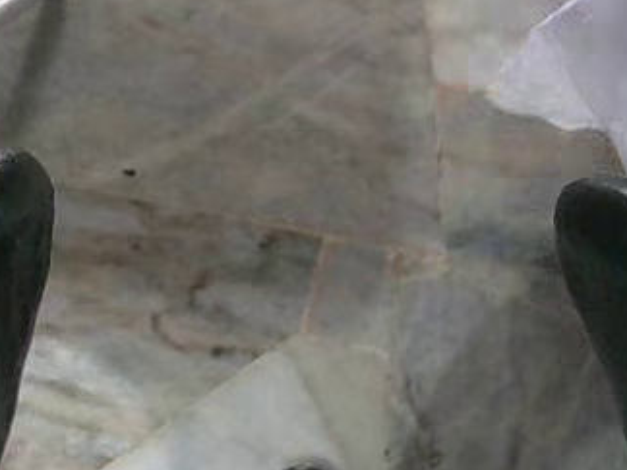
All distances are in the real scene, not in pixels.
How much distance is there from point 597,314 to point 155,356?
0.595 metres

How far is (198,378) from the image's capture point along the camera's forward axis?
2.163 ft

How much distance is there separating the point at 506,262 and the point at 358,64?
0.222 metres

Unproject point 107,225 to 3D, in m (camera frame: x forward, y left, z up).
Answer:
(0.681, 0.184, 0.009)

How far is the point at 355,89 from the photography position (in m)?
0.718

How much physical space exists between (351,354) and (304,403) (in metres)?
0.055

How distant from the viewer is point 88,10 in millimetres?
726

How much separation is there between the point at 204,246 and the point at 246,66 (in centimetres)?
17.6

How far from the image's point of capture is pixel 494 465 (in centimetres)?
65.7

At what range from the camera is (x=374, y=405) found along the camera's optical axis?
2.171 feet

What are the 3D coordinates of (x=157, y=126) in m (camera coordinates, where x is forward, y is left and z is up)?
(0.703, 0.144, 0.100)

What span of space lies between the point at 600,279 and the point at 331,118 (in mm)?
626

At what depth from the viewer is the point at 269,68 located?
71.9cm

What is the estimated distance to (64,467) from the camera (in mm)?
640

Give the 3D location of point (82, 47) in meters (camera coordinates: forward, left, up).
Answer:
(0.717, 0.222, 0.179)

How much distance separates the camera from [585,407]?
670 mm

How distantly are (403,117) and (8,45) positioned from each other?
383 millimetres

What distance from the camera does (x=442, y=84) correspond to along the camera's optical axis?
723 millimetres
